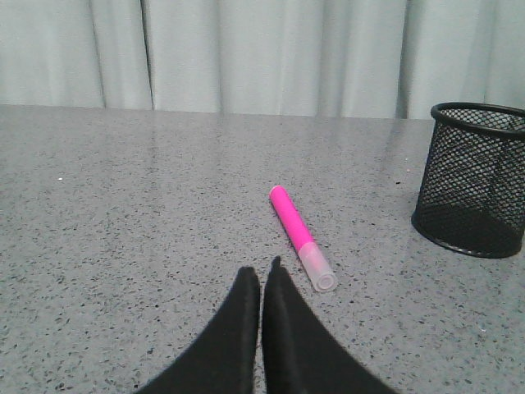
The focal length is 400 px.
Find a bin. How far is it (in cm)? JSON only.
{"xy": [473, 177], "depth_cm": 28.6}
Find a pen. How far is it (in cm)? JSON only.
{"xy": [301, 235], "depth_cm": 28.9}
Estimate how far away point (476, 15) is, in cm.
61.7
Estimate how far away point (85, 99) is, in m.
0.621
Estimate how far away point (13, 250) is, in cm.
27.7
